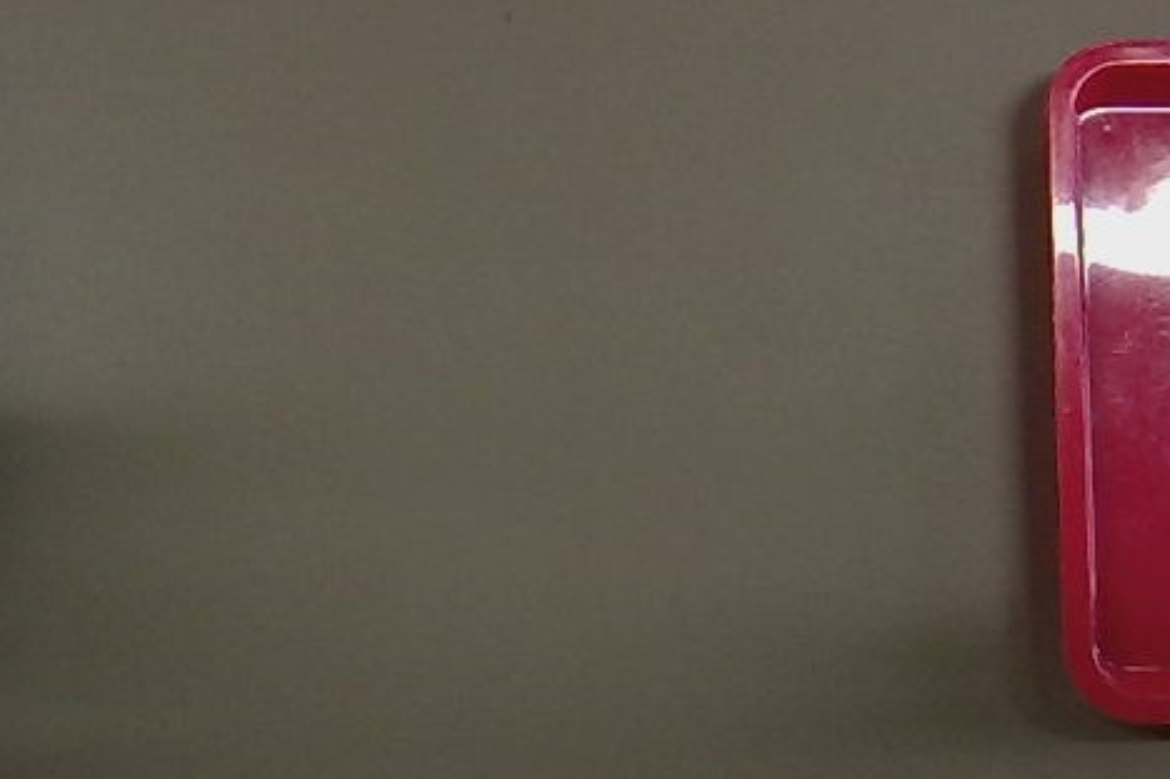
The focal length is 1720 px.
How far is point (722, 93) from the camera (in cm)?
88.0
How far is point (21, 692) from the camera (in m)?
0.843
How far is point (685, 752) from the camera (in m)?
0.840
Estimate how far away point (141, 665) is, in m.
0.844
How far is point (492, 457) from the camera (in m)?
0.853
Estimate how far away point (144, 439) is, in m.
0.857
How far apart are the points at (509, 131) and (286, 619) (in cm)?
27.0
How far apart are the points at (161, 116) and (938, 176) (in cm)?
39.8
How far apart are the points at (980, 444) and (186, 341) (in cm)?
40.0
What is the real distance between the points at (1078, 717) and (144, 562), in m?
0.465
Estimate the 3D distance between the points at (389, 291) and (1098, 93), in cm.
36.9
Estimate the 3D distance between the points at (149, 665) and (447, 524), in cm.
16.2
